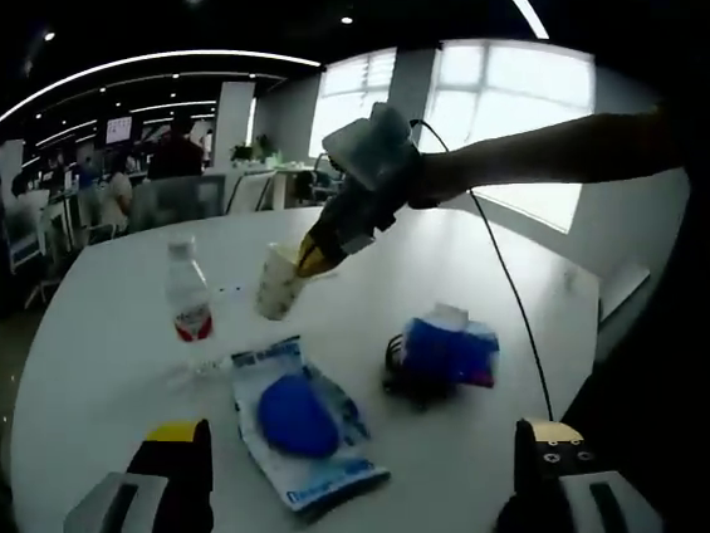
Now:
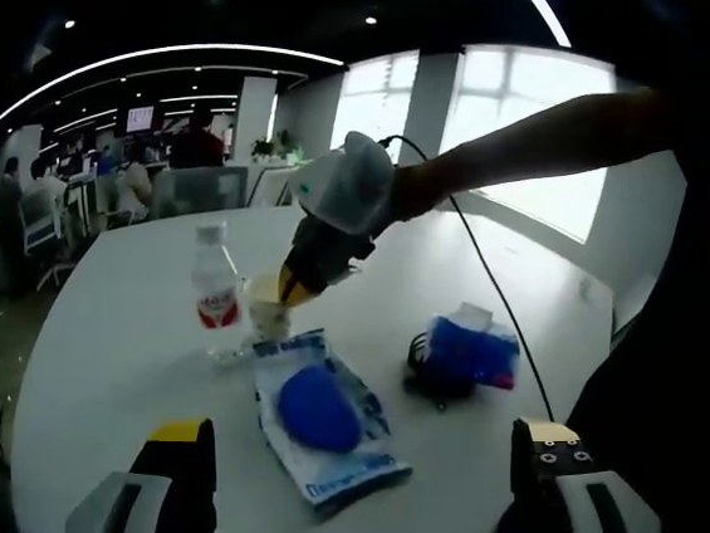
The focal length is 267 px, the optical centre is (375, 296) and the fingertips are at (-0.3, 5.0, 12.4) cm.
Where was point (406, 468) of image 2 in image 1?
[384, 472]
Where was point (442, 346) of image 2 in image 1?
[419, 347]
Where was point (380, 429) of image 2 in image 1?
[358, 434]
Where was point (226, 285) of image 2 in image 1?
[201, 299]
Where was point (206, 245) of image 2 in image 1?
[177, 261]
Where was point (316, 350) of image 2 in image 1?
[293, 357]
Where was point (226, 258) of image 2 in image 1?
[198, 273]
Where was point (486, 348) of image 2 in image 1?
[464, 347]
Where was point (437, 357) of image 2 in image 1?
[414, 359]
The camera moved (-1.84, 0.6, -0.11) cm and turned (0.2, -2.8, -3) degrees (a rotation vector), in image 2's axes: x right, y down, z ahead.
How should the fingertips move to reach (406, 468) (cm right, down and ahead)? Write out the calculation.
Match in image 1: (384, 472)
Lens distortion: too large to triangulate
Depth ≈ 21.7 cm
Right of the camera ≈ 3.0 cm
Down from the camera ≈ 16.4 cm
Offset = (right, down, depth) - fingertips = (3.0, 16.4, 21.7) - (-0.3, 5.0, 12.4) = (3.3, 11.4, 9.3) cm
Between the fingers? no
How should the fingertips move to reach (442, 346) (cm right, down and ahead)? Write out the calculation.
Match in image 1: (419, 347)
Lens distortion: too large to triangulate
Depth ≈ 32.4 cm
Right of the camera ≈ 8.4 cm
Down from the camera ≈ 6.2 cm
Offset = (right, down, depth) - fingertips = (8.4, 6.2, 32.4) - (-0.3, 5.0, 12.4) = (8.7, 1.2, 20.0) cm
Between the fingers? no
